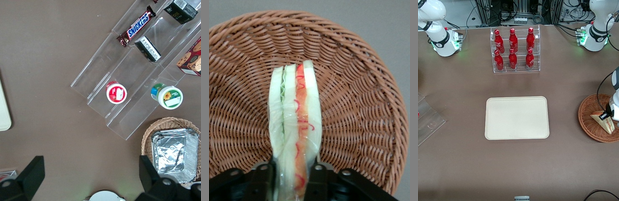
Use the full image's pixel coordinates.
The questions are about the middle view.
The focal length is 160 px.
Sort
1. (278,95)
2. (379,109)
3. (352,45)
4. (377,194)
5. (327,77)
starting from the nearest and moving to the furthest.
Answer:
(377,194)
(278,95)
(352,45)
(379,109)
(327,77)

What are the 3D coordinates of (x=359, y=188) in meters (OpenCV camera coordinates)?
(0.029, 0.051, 0.093)

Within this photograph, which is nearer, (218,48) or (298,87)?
(298,87)

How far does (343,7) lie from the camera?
0.228m

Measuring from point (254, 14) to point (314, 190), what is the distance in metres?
0.171

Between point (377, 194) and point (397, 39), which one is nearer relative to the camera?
point (377, 194)

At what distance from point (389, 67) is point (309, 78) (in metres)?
0.143

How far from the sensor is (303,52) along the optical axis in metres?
0.210

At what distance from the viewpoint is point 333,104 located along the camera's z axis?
8.74 inches

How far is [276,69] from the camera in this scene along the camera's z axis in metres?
0.170

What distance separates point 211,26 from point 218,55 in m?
0.067

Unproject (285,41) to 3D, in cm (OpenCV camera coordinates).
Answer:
(-2.9, -7.1, 19.6)

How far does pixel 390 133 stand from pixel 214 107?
0.759 feet

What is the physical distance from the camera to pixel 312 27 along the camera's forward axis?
0.172 meters

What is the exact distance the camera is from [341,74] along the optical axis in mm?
218

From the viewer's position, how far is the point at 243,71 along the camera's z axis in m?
0.217

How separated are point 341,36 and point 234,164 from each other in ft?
0.728

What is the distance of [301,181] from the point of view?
126 millimetres

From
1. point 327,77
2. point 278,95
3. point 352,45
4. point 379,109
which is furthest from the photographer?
point 327,77

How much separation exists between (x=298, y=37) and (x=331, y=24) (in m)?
0.040

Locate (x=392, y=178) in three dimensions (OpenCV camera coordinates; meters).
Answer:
(0.097, 0.090, 0.187)

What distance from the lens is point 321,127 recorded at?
14.6 cm

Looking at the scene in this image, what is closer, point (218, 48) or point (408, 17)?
point (218, 48)
